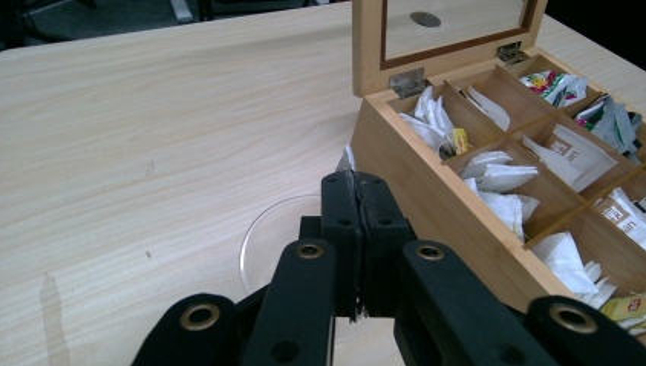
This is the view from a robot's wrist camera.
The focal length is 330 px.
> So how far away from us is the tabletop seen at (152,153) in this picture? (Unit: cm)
roughly 29.5 cm
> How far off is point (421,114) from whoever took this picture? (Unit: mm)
roughly 259 mm
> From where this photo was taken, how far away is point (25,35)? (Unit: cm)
roughly 134.7 cm
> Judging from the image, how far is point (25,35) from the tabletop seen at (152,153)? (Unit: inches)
roughly 62.9 in
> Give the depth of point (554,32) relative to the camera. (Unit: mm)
roughly 551 mm
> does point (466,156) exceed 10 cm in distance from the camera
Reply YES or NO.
YES
